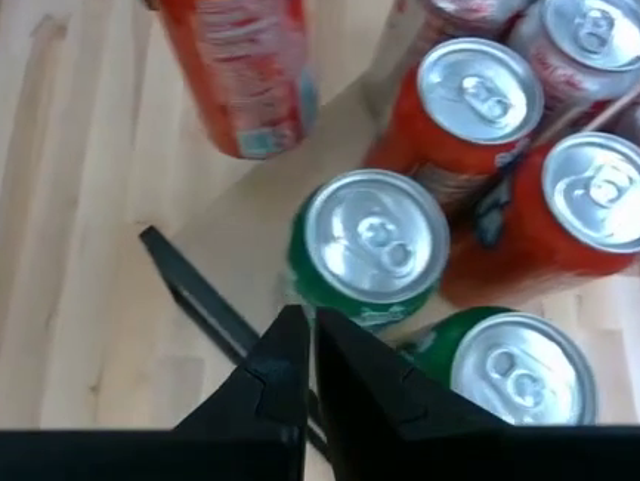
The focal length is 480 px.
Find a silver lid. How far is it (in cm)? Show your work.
Pixel: (374, 221)
Edge pixels: (305, 236), (448, 236)
Span in pixels = 448 - 305 = 143 px
Physical span ≈ 5.5 cm
Distance = focal length × physical span / span in pixels = 480 × 5.5 / 143 = 18.5 cm
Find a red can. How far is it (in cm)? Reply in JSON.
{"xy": [237, 30], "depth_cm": 18.9}
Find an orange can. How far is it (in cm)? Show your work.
Pixel: (470, 102)
Edge pixels: (402, 85), (517, 155)
Span in pixels = √((517 - 402)² + (155 - 85)²) = 135 px
Physical span ≈ 5.8 cm
Distance = focal length × physical span / span in pixels = 480 × 5.8 / 135 = 20.6 cm
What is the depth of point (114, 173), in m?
0.471
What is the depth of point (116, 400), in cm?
41.0
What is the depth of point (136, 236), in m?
0.453
